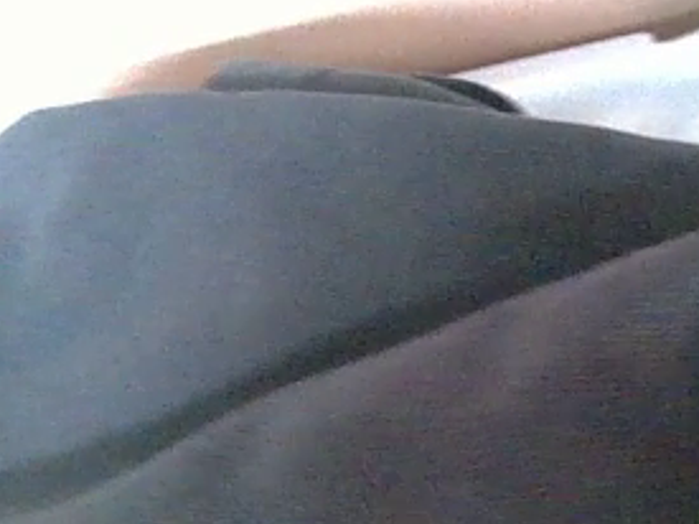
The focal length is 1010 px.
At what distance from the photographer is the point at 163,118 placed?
0.193 m

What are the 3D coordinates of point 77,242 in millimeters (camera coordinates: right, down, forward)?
(-46, -3, 184)

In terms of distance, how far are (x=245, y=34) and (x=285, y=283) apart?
0.308ft

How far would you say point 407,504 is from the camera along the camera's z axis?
0.412 feet

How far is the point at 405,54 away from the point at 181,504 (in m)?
0.149

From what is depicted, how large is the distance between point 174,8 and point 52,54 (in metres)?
0.029

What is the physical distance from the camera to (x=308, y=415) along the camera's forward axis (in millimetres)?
138

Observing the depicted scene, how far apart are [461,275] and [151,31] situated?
111mm

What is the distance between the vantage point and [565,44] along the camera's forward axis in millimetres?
253

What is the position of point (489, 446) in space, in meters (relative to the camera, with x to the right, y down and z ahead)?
(0.018, 0.024, 0.127)

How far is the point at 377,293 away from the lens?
16.1 centimetres

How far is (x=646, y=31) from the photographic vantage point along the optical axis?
0.829 ft

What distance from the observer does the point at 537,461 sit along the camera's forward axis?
4.88 inches

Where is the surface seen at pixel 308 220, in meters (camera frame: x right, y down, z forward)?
(-0.006, -0.007, 0.172)

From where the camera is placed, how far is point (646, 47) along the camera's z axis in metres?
0.242

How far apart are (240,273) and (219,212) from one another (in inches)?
0.53

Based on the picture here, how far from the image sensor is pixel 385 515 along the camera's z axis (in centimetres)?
12.5

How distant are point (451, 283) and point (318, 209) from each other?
2.7 cm
